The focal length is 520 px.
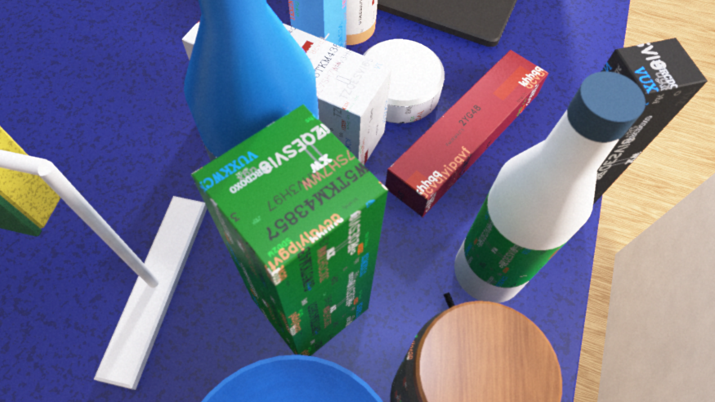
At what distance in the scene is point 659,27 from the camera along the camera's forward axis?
1.80 meters

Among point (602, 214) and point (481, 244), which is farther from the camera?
point (602, 214)

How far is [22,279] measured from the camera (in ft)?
1.42

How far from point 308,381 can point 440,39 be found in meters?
0.39

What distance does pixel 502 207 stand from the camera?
0.32m

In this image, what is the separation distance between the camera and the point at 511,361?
28.4 cm

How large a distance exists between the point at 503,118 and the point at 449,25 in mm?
148

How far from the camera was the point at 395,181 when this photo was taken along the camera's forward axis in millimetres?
460

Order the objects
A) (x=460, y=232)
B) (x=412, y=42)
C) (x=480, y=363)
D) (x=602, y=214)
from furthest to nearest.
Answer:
(x=602, y=214)
(x=412, y=42)
(x=460, y=232)
(x=480, y=363)

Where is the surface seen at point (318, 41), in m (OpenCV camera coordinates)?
(-0.033, -0.136, 0.444)

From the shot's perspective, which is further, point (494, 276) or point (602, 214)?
point (602, 214)

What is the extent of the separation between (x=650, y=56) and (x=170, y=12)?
1.589 ft

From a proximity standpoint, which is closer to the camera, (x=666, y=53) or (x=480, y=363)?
(x=480, y=363)

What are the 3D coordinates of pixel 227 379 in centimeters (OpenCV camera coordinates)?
(-9.2, 12.6, 36.7)

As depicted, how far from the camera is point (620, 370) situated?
3.780 feet

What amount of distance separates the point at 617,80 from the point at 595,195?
0.682 ft

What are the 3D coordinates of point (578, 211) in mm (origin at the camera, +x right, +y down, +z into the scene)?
(129, 6, 304)

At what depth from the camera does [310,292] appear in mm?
287

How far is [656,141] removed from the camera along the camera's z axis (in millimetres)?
1571

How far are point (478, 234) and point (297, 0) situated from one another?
0.27 m

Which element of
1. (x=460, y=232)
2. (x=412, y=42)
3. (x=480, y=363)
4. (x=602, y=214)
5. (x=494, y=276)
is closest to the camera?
(x=480, y=363)

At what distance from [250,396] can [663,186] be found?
4.854 feet

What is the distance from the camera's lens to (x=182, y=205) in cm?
45.7
